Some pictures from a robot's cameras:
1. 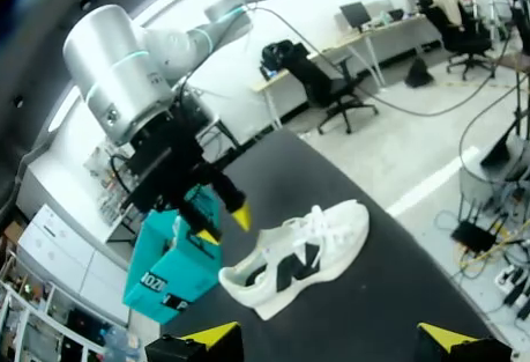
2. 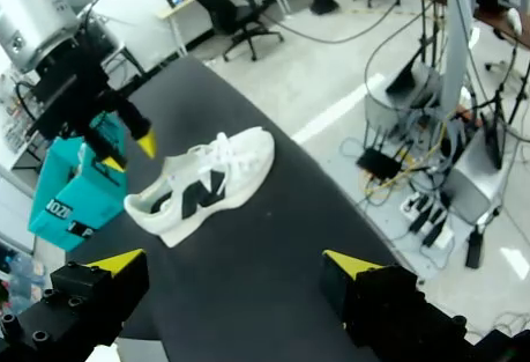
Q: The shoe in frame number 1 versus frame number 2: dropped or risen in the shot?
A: dropped
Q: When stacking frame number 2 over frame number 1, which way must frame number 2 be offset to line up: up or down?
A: down
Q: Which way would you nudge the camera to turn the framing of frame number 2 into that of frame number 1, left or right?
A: left
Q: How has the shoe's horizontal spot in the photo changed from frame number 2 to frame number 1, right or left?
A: right
